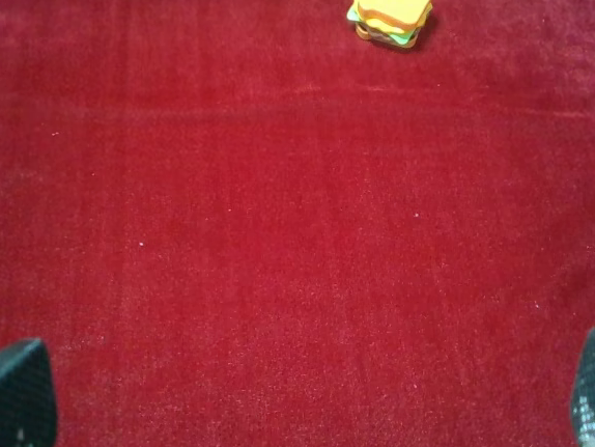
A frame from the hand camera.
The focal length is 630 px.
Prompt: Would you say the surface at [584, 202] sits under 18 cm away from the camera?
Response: No

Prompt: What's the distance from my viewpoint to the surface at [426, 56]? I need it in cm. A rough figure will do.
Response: 49

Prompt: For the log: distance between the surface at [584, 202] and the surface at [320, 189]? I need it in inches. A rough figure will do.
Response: 7

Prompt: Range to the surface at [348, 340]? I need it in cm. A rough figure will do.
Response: 36

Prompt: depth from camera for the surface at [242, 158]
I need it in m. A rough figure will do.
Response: 0.43

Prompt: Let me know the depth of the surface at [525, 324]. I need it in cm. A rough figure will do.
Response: 38

